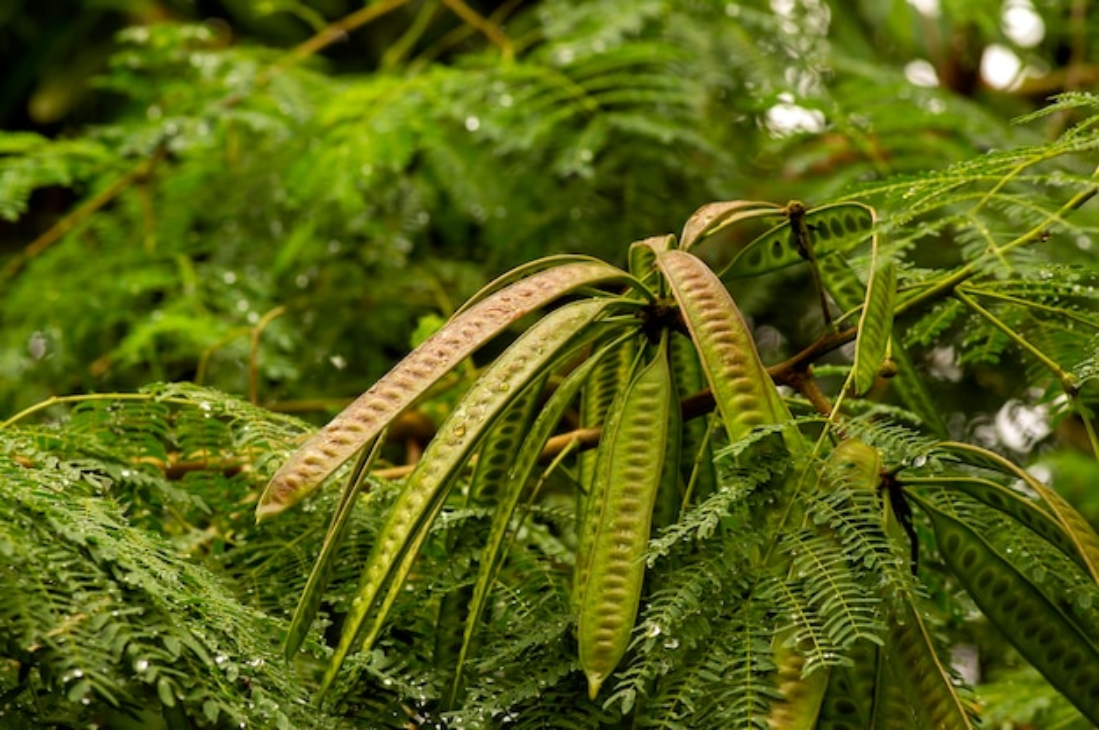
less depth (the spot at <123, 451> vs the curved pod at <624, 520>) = curved pod at <624, 520>
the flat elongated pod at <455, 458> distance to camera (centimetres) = 68.7
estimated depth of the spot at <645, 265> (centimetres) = 81.1
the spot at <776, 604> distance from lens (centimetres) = 70.0
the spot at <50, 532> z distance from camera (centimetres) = 71.0
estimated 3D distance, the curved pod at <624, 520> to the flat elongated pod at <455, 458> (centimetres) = 6.3
